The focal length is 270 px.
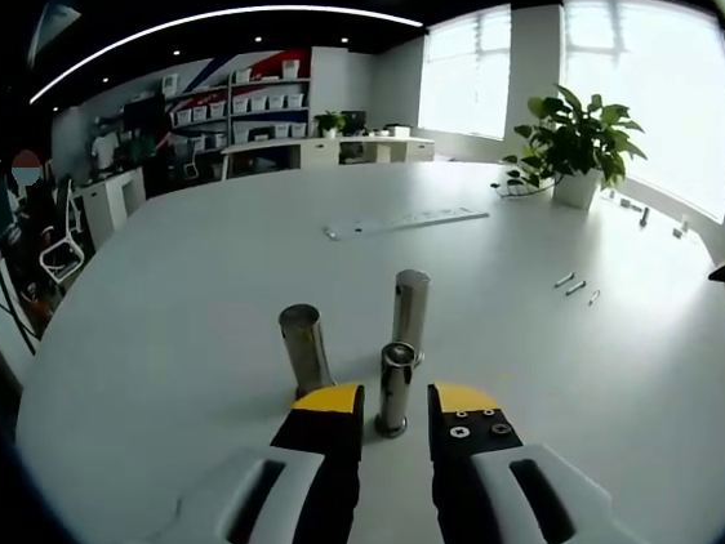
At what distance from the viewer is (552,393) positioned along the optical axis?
5.46 inches

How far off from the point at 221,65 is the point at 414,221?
5.978 meters

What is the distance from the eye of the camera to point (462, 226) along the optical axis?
40.3cm

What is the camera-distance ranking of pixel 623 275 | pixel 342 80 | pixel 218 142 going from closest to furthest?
pixel 623 275, pixel 218 142, pixel 342 80

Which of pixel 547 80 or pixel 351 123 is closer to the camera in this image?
pixel 547 80

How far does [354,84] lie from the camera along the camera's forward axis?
4.715 meters

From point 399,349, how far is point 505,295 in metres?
0.182

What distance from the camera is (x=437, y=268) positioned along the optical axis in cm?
28.7

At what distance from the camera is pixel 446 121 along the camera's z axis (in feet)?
11.078

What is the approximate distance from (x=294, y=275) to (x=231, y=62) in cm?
601.5

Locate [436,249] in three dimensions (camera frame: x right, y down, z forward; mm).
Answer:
(92, -28, 329)

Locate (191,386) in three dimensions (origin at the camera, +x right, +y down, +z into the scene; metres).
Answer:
(-0.120, 0.078, 0.150)

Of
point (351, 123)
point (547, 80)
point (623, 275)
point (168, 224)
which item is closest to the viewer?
point (623, 275)

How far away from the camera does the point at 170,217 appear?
470mm

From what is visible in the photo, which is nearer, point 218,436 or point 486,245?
point 218,436

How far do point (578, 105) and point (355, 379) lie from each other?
865 millimetres

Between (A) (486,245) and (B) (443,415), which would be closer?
(B) (443,415)

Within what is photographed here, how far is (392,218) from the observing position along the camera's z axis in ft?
1.389

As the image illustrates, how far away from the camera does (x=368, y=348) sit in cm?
18.9

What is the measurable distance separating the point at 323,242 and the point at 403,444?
0.263 meters

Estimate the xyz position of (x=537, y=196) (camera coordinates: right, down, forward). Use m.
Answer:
(0.500, -0.219, 0.651)

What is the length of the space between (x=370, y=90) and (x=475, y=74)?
9.595ft

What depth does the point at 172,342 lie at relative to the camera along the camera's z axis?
0.183 m
